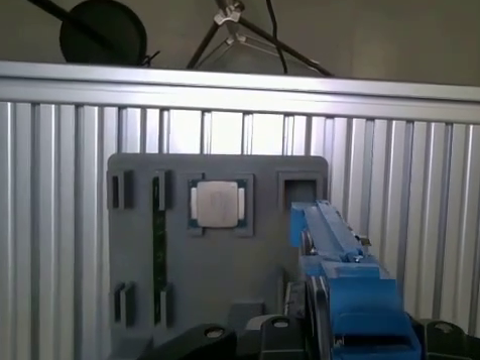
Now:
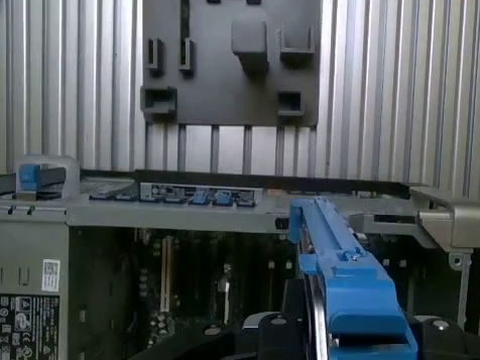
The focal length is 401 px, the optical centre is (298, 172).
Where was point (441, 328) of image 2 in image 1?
on the gripper
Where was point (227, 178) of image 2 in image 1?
out of view
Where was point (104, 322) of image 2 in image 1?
out of view
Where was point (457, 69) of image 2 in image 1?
out of view
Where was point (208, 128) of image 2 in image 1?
out of view
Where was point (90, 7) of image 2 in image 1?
[44, 244]
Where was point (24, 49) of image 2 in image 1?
out of view
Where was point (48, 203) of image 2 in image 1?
out of view
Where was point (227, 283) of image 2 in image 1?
out of view
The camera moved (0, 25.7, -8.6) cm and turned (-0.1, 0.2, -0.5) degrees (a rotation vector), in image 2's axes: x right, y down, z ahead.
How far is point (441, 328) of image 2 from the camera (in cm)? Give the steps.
Same point in image 1: it moves with the camera, so can't triangulate
Estimated depth ~ 10.8 cm
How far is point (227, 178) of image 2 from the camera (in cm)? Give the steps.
Same point in image 1: out of view, so can't triangulate
Estimated depth ~ 46.7 cm
